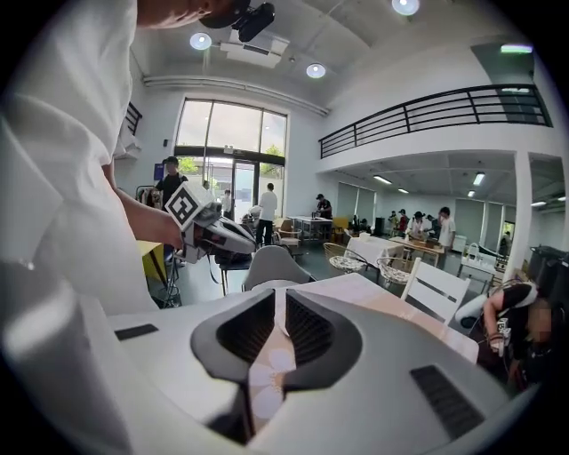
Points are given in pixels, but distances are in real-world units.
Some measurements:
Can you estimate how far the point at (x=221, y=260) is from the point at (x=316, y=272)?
172.7 cm

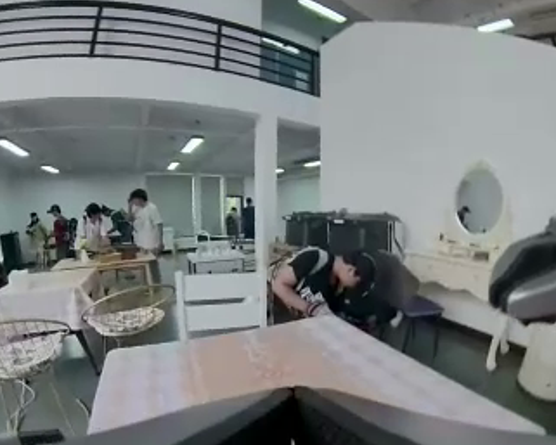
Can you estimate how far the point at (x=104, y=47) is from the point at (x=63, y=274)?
257.0 cm

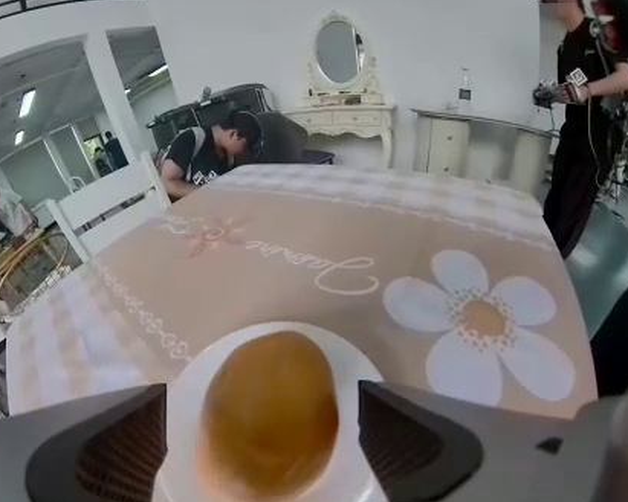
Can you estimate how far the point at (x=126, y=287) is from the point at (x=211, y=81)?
308.4 cm

